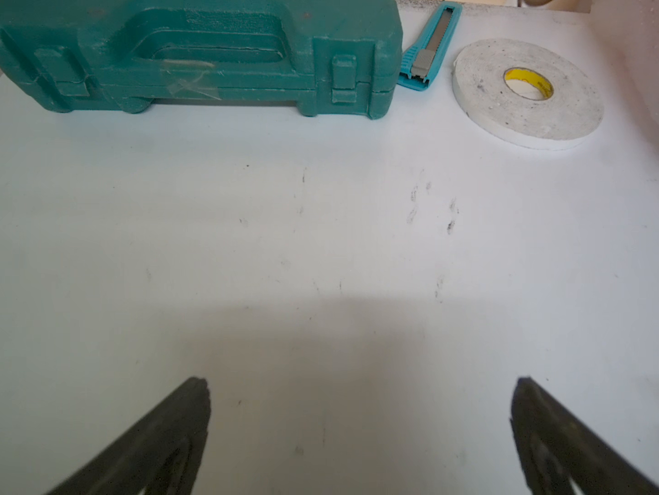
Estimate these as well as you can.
Prompt: To drag the green tool case at (188, 43) toward the centre of the photo, which way should it be pulled, right or left?
Response: right

Prompt: To set a sponge in the same half of the image as the blue utility knife at (430, 46), should the robot put it in the right or left half?
Response: right

Prompt: To move the white tape roll at (527, 92) toward the middle of the image, do I slide it right or left?
Response: left

Prompt: Would a small rightward step of the gripper, as seen by the wrist camera, shrink its side-to-side gap to the blue utility knife at (430, 46)?
Response: yes

